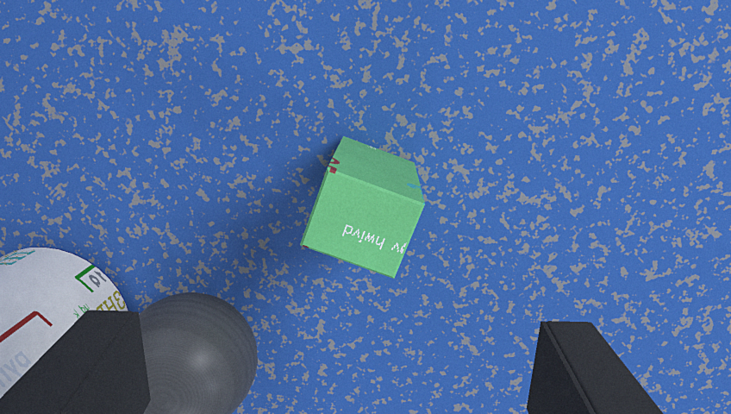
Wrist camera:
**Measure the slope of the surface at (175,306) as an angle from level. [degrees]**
78 degrees

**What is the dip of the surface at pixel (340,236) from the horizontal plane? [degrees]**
0 degrees

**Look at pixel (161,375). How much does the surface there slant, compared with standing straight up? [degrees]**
67 degrees

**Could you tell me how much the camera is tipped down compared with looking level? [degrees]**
74 degrees

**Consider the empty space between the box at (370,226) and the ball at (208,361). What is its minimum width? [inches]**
2 in

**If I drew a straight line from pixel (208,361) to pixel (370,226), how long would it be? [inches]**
3 in

